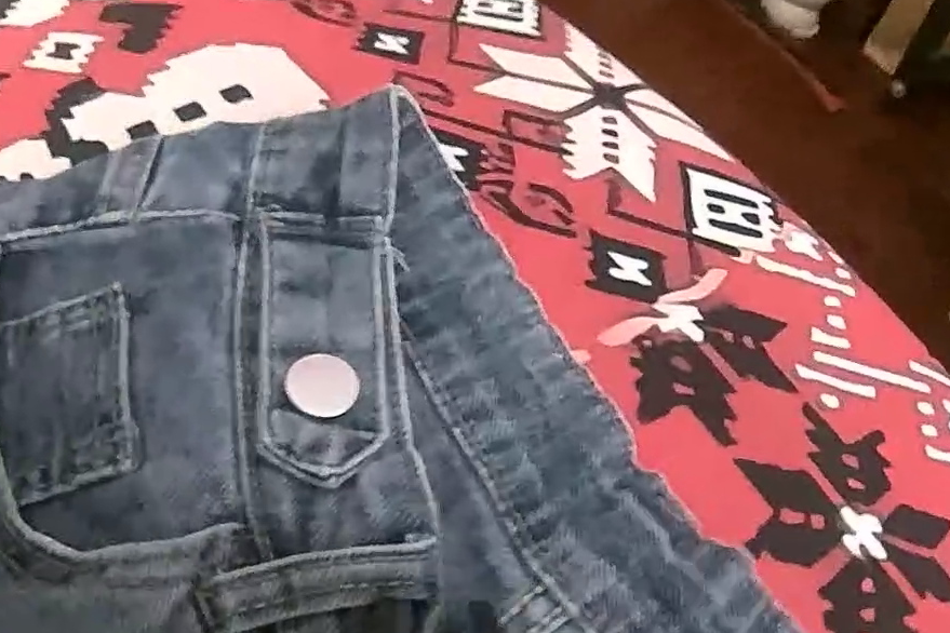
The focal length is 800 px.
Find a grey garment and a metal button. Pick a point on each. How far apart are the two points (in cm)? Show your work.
Grey garment: at (50, 368), depth ≈ 18.7 cm
Metal button: at (320, 384), depth ≈ 19.1 cm
Gap across the image ≈ 7.0 cm
Depth gap = 19.1 − 18.7 = 0.4 cm
Distance = √(gap across the image² + depth gap²) = √(7.0² + 0.4²) = 7.0 cm
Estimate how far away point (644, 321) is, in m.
0.226
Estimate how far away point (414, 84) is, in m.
0.265
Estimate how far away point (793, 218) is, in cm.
25.5
